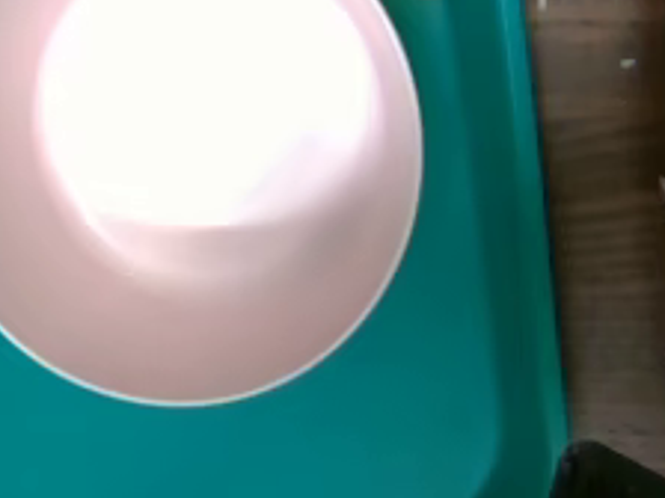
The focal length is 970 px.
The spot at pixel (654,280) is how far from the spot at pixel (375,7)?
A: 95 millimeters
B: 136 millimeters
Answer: A
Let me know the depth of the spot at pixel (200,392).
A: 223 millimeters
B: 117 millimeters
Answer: A
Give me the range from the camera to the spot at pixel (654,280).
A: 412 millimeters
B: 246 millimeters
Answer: B
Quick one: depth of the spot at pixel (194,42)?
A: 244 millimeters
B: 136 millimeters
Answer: A
